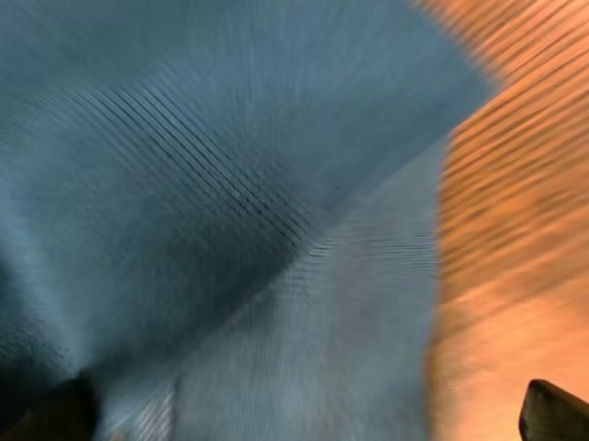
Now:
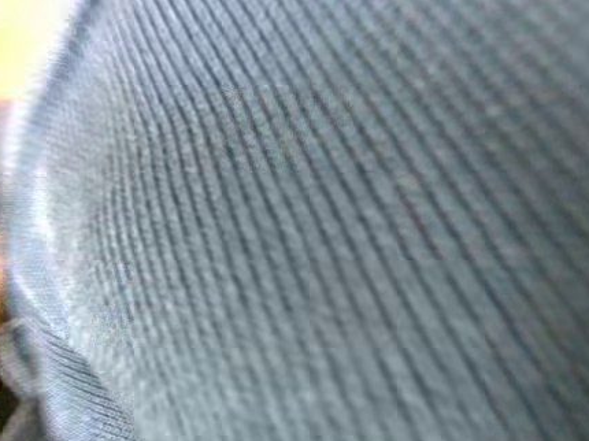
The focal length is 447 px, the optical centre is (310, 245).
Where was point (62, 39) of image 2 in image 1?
out of view
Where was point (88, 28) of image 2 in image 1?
out of view
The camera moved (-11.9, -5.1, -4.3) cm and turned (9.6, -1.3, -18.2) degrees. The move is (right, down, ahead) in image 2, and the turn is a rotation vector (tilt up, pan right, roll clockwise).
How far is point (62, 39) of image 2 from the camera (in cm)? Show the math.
In image 1: out of view, so can't triangulate
Estimated depth ≈ 10.8 cm
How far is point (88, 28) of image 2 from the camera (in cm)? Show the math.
In image 1: out of view, so can't triangulate
Estimated depth ≈ 10.3 cm
